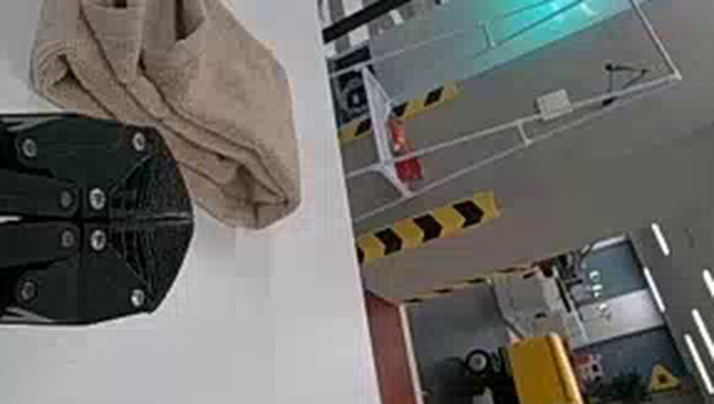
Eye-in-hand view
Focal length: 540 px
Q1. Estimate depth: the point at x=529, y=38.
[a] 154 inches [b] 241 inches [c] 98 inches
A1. c

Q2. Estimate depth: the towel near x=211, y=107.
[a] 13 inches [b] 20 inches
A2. a

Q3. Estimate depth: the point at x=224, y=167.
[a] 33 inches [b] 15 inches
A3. b

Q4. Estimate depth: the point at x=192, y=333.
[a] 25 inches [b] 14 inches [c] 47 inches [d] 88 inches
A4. b

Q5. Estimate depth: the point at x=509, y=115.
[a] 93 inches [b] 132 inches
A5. a

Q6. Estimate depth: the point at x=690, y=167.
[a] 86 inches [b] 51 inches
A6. a

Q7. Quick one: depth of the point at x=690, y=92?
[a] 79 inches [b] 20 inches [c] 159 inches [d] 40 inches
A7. a

